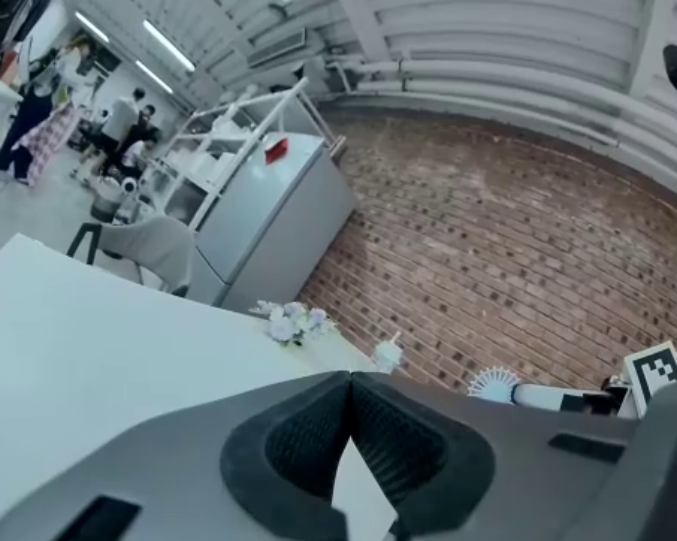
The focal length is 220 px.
### Estimate the distance from the camera to the point at (371, 129). Report lengths in meters. Just the number.
1.78

### Estimate the distance from the camera to the point at (502, 354). Report lengths in meters. Just the number.
0.90

### Estimate the distance from the camera to the point at (147, 250). Report lengths in meters. Just the number.
0.88

### Estimate the distance from the camera to the point at (269, 296). Report lengths in meters. Just the number.
1.28

### Estimate the distance from the camera to the point at (304, 220). Report lengths in meters. Just the number.
1.21

### Estimate the distance from the camera to the point at (549, 359). Report lengths in meters. Just the number.
0.79

### dist the point at (147, 250) to the point at (549, 359)? Report lengths in meters. Just the number.
1.96

### How distant is the point at (253, 166) from the point at (269, 296)? Report lengths in meters. Just the number.
0.77

